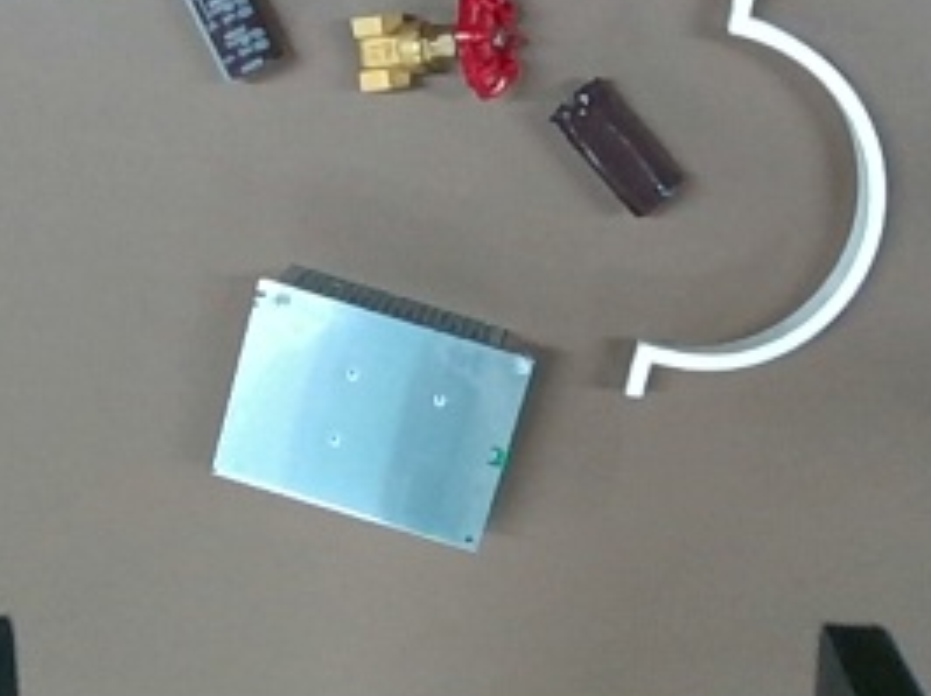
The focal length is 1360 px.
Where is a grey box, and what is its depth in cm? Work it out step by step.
Location: (376, 400)
Edge pixels: (240, 365), (508, 446)
Size in the image = sqrt((508 - 240)**2 + (446 - 365)**2) = 280 px
Real size ~ 12.8 cm
Depth = focal length * real size / size in the image = 1360 * 12.8 / 280 = 62.2 cm
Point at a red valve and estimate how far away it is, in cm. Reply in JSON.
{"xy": [484, 29], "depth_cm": 58.8}
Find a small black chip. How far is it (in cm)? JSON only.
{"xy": [229, 5], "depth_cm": 61.5}
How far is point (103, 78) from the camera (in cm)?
64.5
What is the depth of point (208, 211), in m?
0.652
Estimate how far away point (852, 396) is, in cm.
64.3
